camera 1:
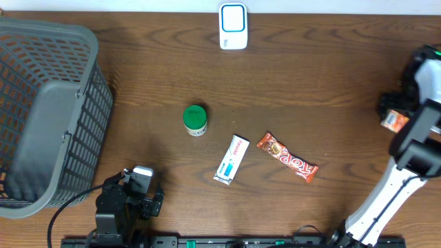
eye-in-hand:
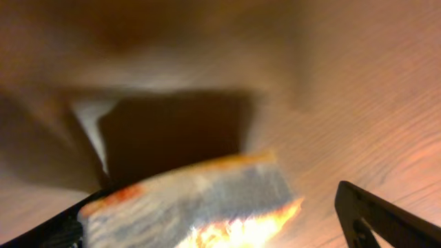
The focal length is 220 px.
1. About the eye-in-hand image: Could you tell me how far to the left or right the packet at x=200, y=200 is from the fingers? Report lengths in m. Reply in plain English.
For the packet at x=200, y=200: 0.008 metres to the left.
